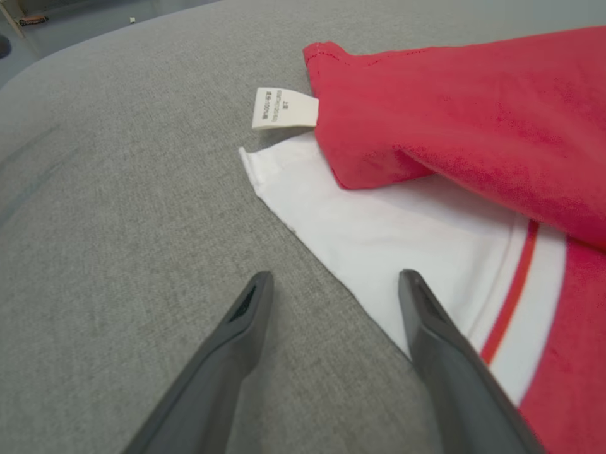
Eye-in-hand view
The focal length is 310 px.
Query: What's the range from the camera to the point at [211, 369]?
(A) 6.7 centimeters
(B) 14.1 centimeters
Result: (A) 6.7 centimeters
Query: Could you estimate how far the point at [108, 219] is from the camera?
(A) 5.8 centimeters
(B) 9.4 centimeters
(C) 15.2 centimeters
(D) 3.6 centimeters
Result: (C) 15.2 centimeters
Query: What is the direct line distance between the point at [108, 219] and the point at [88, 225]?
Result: 1.0 centimeters
